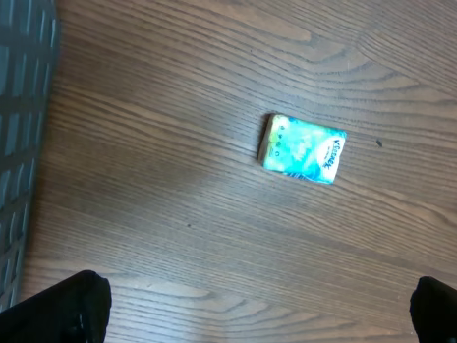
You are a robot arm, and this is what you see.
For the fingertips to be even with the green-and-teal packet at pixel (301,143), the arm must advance 8.3in.
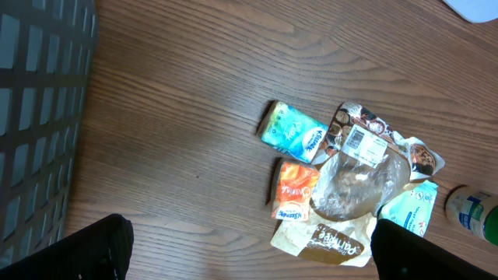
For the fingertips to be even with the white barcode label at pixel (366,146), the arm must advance 8.6in.
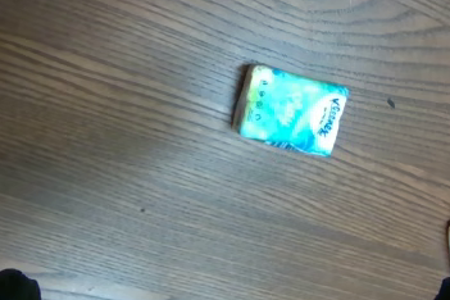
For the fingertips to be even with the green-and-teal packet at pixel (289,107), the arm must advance 8.3in.
